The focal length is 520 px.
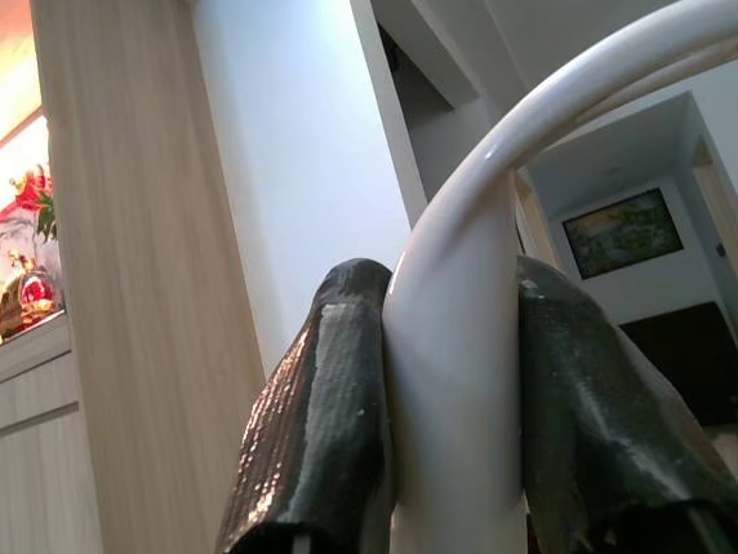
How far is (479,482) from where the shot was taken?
7.3 centimetres

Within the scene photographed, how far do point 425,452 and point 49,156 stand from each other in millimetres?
1072

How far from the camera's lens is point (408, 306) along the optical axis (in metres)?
0.071

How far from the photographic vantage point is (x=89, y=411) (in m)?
0.846

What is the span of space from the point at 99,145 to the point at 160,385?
0.492m

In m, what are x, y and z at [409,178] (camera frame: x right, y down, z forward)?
(0.088, -0.215, 1.134)

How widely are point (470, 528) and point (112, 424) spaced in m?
0.935

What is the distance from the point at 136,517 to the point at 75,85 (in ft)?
2.685

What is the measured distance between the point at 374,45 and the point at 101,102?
2.031 ft

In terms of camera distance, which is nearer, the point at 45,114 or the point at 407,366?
the point at 407,366

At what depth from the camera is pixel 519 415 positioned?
0.238ft

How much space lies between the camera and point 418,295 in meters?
0.070

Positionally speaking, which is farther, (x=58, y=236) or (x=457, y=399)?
(x=58, y=236)

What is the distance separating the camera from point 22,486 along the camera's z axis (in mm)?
905

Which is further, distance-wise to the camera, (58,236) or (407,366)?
(58,236)

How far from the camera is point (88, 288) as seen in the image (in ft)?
2.989

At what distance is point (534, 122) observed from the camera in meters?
0.063

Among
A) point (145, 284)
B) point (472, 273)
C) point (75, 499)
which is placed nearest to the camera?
point (472, 273)

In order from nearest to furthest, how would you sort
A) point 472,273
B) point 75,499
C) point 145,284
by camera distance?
point 472,273, point 75,499, point 145,284

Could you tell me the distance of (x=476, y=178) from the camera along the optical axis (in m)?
0.068

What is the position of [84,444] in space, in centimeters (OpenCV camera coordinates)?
(-46.0, 27.1, 83.6)

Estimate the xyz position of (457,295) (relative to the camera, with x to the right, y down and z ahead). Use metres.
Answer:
(0.012, 0.002, 0.069)

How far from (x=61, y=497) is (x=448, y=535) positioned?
0.977 meters
